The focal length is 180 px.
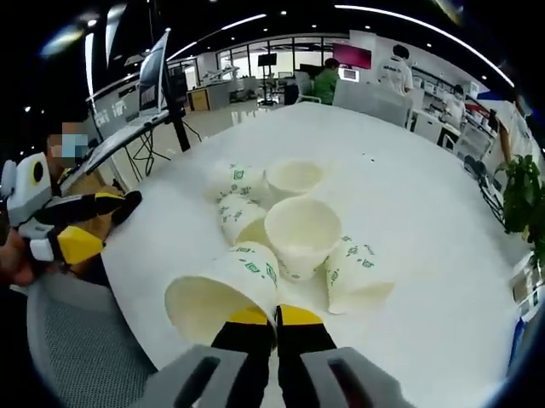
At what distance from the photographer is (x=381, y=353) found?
0.440 ft

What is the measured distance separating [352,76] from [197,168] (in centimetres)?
250.6

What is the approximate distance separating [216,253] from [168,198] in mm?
200

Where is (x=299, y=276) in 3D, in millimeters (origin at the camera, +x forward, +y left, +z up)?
(196, -29, -67)

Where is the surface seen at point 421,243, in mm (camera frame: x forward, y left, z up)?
(230, -256, -44)

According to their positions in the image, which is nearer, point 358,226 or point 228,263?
point 228,263

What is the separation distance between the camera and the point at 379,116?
2.408 ft

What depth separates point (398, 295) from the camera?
181 mm

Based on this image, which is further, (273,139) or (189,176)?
(273,139)

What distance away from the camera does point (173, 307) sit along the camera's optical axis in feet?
0.323

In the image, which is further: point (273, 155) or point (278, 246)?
point (273, 155)

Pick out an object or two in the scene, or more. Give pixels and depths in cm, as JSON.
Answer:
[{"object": "wide upright cup", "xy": [302, 231], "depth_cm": 18.5}]

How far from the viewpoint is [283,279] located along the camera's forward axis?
0.701ft

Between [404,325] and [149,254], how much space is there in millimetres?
392

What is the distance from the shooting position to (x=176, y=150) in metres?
2.165

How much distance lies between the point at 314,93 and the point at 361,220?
195.3 centimetres

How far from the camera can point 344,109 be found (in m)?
0.834

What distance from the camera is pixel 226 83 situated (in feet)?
11.106
